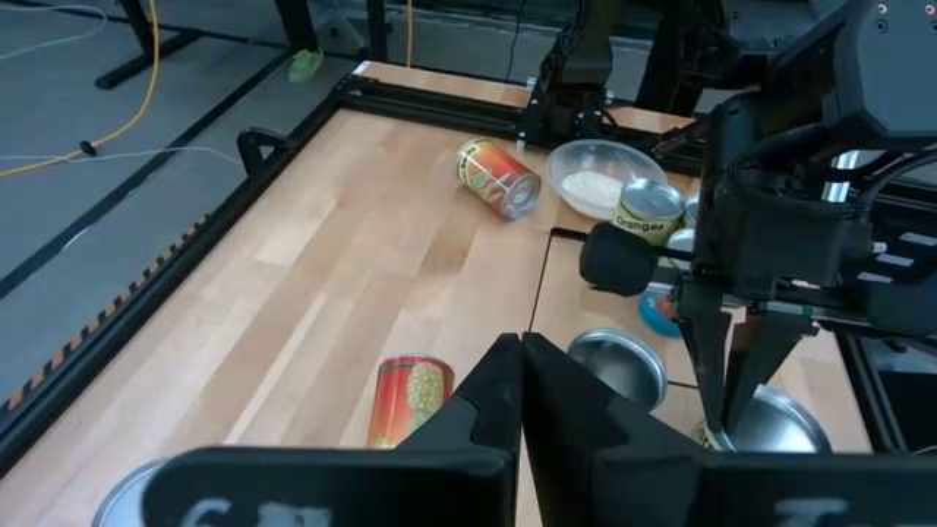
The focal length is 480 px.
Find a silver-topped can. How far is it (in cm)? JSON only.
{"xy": [649, 214], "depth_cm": 49.7}
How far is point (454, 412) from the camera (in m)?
0.07
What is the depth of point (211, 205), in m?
1.85
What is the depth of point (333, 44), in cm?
286.4
